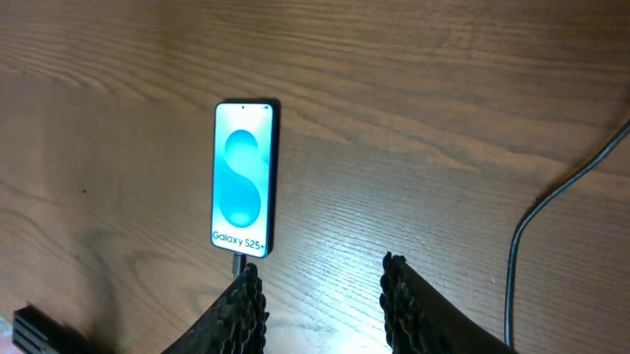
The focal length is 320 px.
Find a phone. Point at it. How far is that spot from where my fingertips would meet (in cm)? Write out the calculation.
Where the fingertips would meet: at (311, 292), depth ≈ 9.5 cm
Phone: at (246, 117), depth ≈ 32.2 cm
Forward = object depth − fingertip depth = 32.2 − 9.5 = 22.7 cm
Right of the fingertips ≈ -6.6 cm
Down from the fingertips ≈ -9.3 cm
Straight-line distance = √(forward² + right² + down²) = √(22.7² + (-6.6)² + (-9.3)²) = 25.4 cm
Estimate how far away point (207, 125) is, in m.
0.354
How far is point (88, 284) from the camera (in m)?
0.468
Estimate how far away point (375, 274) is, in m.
0.286
